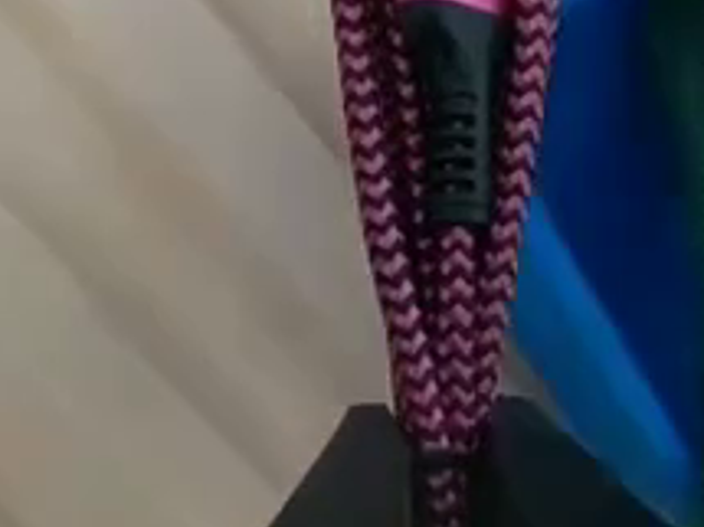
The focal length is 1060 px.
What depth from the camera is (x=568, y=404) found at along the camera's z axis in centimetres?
19.9

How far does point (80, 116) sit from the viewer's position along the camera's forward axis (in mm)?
187

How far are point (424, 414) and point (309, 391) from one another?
4.20 inches

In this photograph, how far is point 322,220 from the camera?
0.663 ft

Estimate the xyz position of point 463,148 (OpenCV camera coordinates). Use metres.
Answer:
(0.010, -0.010, 0.096)

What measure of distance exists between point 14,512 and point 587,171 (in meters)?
0.13

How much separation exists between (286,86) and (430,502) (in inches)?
4.75

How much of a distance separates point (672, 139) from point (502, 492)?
0.11 metres

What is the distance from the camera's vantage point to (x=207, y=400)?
195 mm

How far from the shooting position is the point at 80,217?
0.19 metres

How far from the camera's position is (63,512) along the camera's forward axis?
7.32 inches

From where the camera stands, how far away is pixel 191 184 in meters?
0.19

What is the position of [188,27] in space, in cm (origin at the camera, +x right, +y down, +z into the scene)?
(-3.0, -4.3, 19.3)

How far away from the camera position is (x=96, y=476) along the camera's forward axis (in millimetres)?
188

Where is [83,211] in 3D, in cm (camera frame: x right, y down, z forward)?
(-4.8, -0.9, 18.7)

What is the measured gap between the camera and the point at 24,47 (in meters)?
0.18
